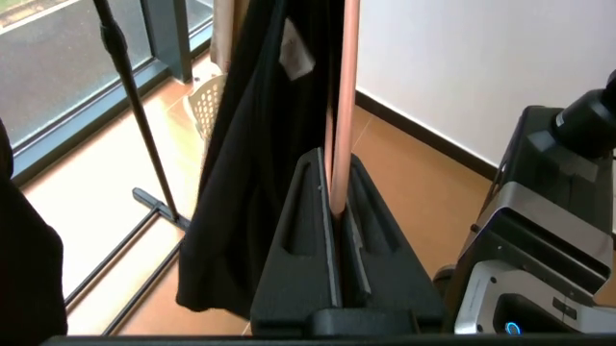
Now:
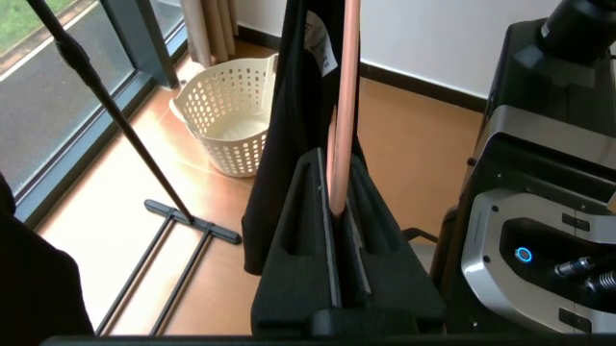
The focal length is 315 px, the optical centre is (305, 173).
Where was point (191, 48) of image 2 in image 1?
[212, 48]
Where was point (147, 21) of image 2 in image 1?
[178, 15]
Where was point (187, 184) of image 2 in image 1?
[179, 180]
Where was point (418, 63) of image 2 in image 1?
[425, 112]
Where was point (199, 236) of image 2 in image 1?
[180, 236]
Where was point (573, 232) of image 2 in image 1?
[561, 317]
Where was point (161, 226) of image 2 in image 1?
[144, 217]
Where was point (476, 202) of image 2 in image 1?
[476, 269]
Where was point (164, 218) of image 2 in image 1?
[149, 210]
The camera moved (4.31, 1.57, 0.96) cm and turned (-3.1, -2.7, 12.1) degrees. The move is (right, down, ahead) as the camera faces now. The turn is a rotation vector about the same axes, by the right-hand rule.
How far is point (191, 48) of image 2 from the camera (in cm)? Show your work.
Match in image 1: (212, 48)
Lens distortion: small
Corrected for the turn = (212, 48) rotated by (3.1, 2.7, -12.1) degrees = (200, 51)
Shift in x = 200 - 191 = 9 px, too small to triangulate
Depth by eye ~ 151.0 cm
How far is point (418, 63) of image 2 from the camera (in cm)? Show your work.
Match in image 1: (425, 112)
Lens distortion: small
Corrected for the turn = (425, 112) rotated by (3.1, 2.7, -12.1) degrees = (426, 67)
Shift in x = 426 - 418 = 8 px, too small to triangulate
Depth by eye ~ 152.3 cm
